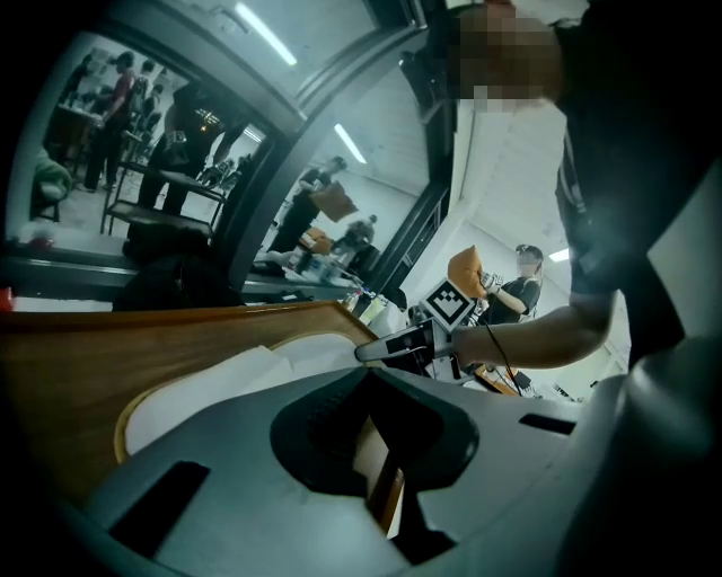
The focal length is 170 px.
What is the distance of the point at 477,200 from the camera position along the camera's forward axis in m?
2.63

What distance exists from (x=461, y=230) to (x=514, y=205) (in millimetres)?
1286

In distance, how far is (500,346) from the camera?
199mm

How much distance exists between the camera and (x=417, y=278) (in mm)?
2855

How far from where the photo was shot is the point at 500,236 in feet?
10.09

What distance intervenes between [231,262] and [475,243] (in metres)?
4.08

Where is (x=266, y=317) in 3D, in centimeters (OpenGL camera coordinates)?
(-15.8, -5.0, -25.1)

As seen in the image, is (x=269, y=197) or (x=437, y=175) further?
(x=437, y=175)

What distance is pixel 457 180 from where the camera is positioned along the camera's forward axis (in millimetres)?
1893

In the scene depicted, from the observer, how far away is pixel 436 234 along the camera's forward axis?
280.0 cm

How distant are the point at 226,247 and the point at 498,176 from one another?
3.25 metres

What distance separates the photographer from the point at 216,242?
0.50 meters

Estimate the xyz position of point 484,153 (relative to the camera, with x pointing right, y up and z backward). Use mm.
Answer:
(1432, 1584, -1464)

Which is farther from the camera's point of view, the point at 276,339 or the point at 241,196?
the point at 241,196

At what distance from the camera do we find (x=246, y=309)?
222 millimetres

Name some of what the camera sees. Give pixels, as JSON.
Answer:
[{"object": "slipper", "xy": [226, 388]}]

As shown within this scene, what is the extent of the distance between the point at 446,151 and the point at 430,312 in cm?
227.7

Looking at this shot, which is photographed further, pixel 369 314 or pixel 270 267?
pixel 369 314
